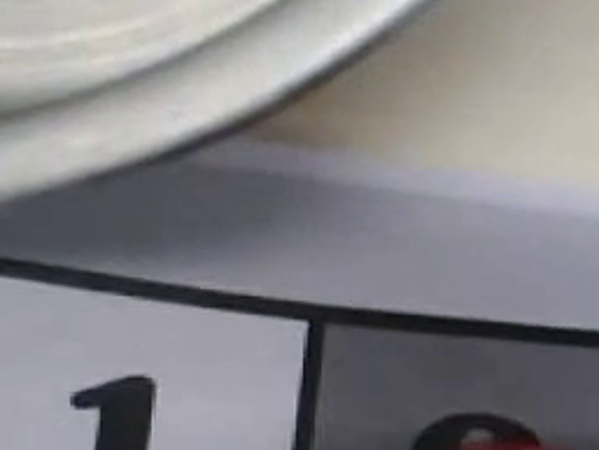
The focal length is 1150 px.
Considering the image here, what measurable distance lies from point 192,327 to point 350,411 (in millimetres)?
23

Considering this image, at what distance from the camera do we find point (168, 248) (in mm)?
151

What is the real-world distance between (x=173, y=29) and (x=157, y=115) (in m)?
0.048

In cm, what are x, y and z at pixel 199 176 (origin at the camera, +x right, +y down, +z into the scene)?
(-1.3, -0.6, 15.1)

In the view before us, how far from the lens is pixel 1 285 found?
0.507 ft

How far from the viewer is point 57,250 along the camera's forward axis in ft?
0.504

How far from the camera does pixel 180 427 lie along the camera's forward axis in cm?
15.1

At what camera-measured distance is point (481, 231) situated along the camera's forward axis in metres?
0.145

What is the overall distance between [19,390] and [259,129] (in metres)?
0.046

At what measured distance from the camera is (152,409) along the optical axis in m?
0.151

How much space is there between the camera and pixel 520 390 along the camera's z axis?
0.144 metres

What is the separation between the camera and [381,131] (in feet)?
0.485

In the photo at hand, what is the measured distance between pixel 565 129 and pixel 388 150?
2.3 cm

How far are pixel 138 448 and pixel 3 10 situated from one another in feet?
0.190

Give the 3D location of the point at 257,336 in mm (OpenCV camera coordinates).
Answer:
(-5, 14, 150)

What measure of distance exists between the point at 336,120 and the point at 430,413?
0.039 m

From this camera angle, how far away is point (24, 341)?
154 millimetres

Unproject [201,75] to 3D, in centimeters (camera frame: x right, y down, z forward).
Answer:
(-0.8, -1.3, 10.6)
